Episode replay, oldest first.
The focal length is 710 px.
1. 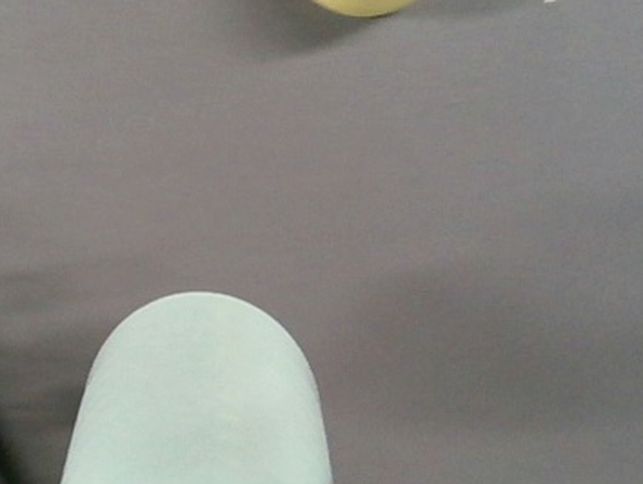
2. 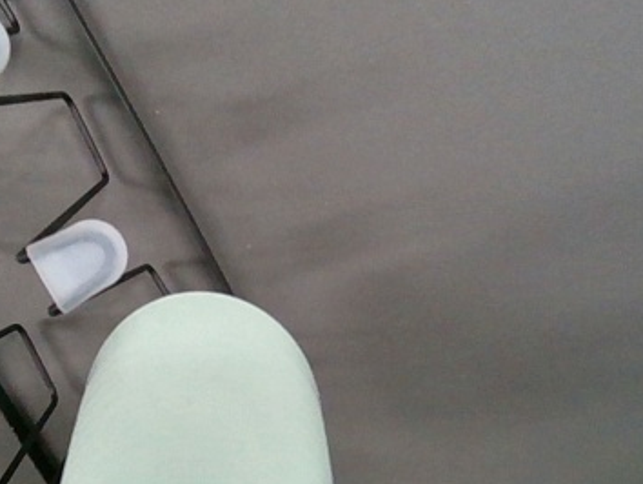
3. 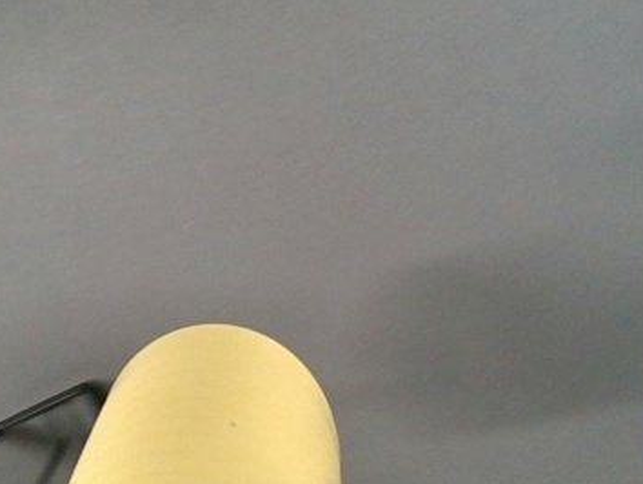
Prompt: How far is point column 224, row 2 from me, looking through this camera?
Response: 30.6 cm

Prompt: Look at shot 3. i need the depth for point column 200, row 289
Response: 33.1 cm

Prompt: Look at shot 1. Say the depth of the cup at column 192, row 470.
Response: 12.9 cm

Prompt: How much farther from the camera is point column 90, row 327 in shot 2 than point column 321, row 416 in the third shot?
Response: 17.1 cm

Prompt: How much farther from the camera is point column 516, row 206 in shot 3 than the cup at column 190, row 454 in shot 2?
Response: 18.9 cm

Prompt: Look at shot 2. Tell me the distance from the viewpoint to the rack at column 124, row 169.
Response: 33.1 cm

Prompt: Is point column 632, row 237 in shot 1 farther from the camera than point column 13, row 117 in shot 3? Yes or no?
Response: Yes

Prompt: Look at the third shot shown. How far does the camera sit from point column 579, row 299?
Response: 33.1 cm

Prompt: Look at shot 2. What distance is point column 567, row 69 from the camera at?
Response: 35.0 cm

